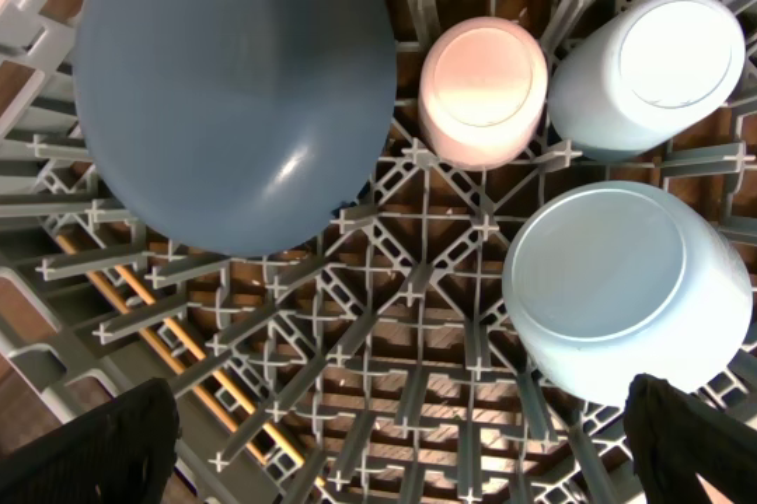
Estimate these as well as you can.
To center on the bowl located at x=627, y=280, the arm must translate right.
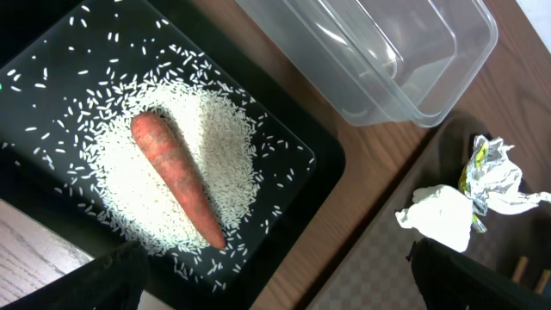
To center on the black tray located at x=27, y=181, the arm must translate left.
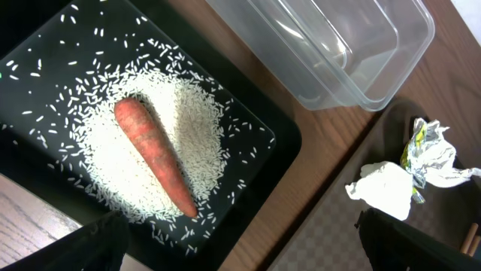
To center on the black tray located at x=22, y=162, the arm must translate left.
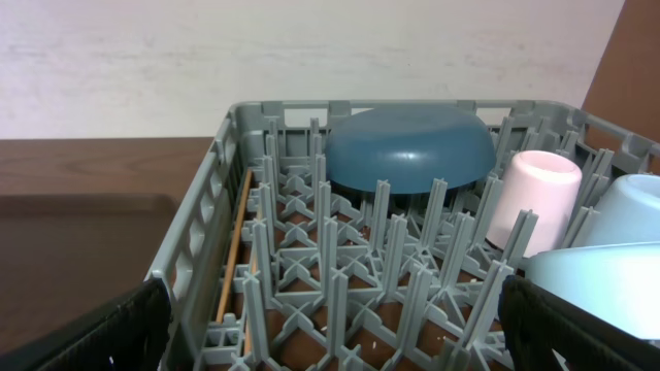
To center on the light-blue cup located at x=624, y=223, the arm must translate right.
